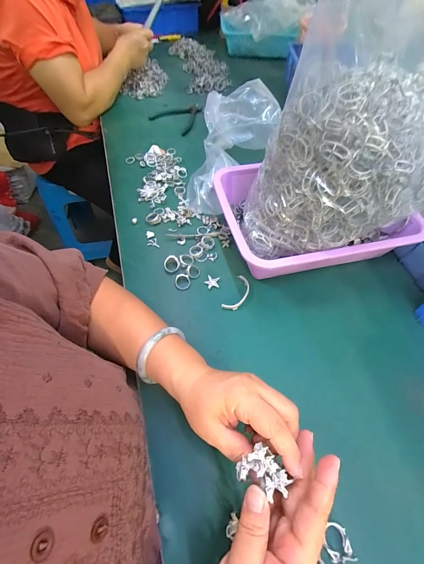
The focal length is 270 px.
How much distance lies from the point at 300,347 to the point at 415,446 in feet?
0.543

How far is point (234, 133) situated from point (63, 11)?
1.391 ft

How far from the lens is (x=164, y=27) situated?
3.313 feet

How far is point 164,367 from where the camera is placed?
27.4cm

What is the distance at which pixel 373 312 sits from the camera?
1.342ft

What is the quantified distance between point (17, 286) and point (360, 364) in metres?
0.402

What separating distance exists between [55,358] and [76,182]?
2.615 ft

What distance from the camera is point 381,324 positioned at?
0.397 m

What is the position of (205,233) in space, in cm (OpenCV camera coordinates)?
(-1.1, -8.6, 48.2)

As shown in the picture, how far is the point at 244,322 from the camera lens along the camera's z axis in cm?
39.4

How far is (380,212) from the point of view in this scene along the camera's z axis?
1.046 feet

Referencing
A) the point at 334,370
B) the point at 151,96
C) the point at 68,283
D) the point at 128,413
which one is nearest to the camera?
the point at 128,413

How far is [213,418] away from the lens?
0.760 ft

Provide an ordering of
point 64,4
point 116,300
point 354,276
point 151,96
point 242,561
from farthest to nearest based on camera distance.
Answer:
1. point 151,96
2. point 64,4
3. point 354,276
4. point 116,300
5. point 242,561

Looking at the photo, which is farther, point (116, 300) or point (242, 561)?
point (116, 300)

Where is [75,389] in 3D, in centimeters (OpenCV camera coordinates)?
(-10.6, 8.3, 20.9)

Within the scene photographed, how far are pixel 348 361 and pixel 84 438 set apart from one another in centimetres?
32.7

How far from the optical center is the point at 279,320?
1.317 feet

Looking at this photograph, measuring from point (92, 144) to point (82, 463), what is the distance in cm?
81.4

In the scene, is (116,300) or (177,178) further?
(177,178)

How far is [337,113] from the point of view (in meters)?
0.251

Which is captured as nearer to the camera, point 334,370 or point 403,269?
point 334,370

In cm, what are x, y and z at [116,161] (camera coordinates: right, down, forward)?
(-20.9, -26.3, 58.7)
